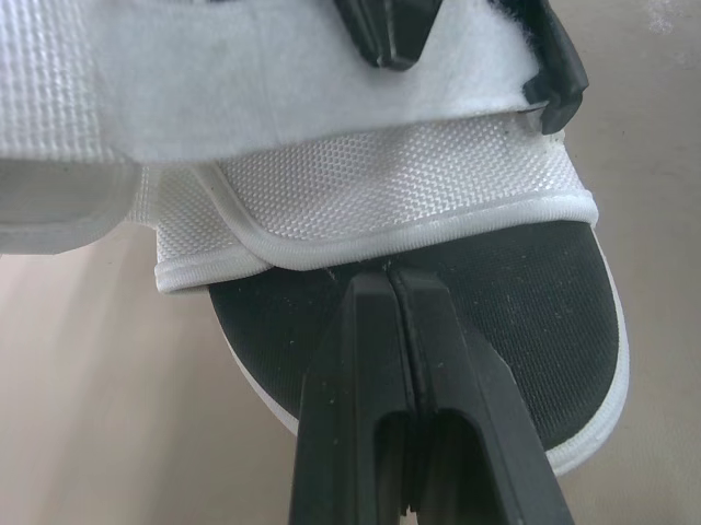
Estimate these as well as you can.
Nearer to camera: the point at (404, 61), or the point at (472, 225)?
the point at (404, 61)
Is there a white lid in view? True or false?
false
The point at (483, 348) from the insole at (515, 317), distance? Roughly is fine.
around 3 centimetres
